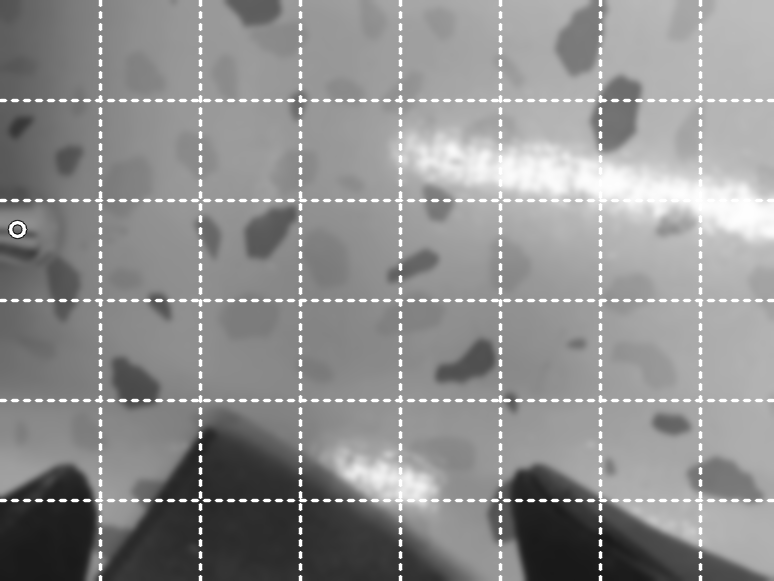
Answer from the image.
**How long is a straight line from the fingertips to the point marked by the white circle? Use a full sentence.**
The gap between the jaw tips and the point marked by the white circle is about 15.4 centimeters.

